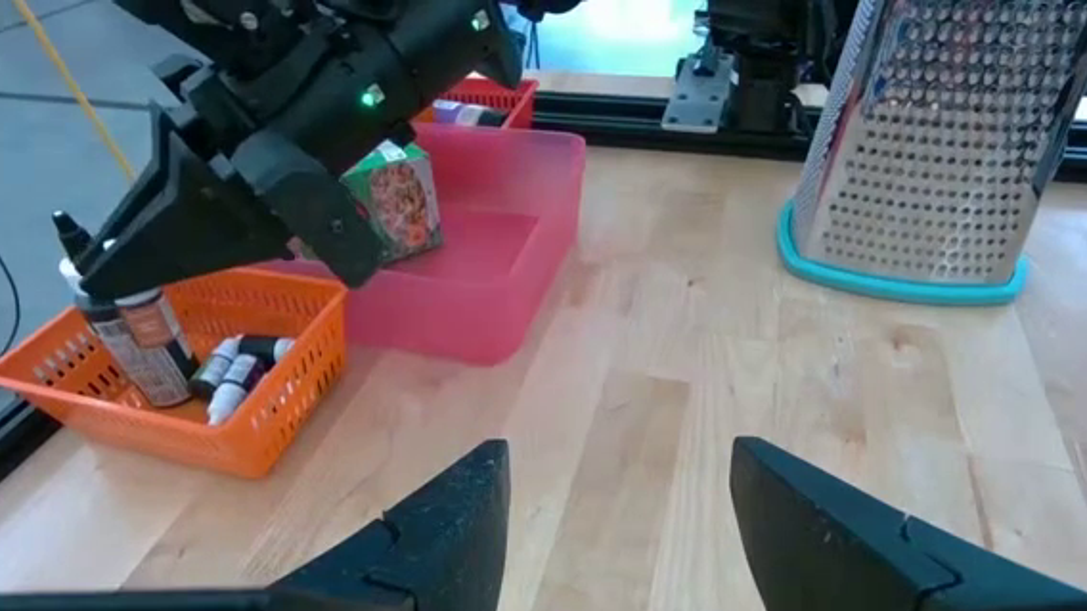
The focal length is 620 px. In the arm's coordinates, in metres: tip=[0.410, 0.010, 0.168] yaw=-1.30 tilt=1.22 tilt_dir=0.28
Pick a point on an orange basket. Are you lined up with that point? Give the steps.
Orange basket: pixel (60, 370)
Spot straight below the gripper: below the image
Gap right in the image ≈ -0.292 m
Gap up in the image ≈ 0.182 m
Image right, in the arm's axes = (cos(yaw), sin(yaw)) = (cos(-1.30), sin(-1.30)) = (0.267, -0.964)
Image up, in the arm's axes = (-sin(yaw), cos(yaw)) = (0.964, 0.267)
Move = gap right × image right + gap up × image up = -0.292 × (0.267, -0.964) + 0.182 × (0.964, 0.267) = (0.097, 0.330) m
New position = tip + move = (0.410, 0.010) + (0.097, 0.330) = (0.507, 0.340) m
Length of the move = √(0.097² + 0.330²) = 0.344 m
Lined up (within 0.02 m)? 0.344 ≥ 0.02, so no
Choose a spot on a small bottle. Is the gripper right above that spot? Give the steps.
Small bottle: pixel (203, 384)
Spot straight below the gripper: below the image
Gap right in the image ≈ -0.218 m
Gap up in the image ≈ 0.184 m
Image right, in the arm's axes = (cos(yaw), sin(yaw)) = (cos(-1.30), sin(-1.30)) = (0.267, -0.964)
Image up, in the arm's axes = (-sin(yaw), cos(yaw)) = (0.964, 0.267)
Move = gap right × image right + gap up × image up = -0.218 × (0.267, -0.964) + 0.184 × (0.964, 0.267) = (0.119, 0.259) m
New position = tip + move = (0.410, 0.010) + (0.119, 0.259) = (0.529, 0.269) m
Length of the move = √(0.119² + 0.259²) = 0.285 m
Lined up (within 0.02 m)? 0.285 ≥ 0.02, so no
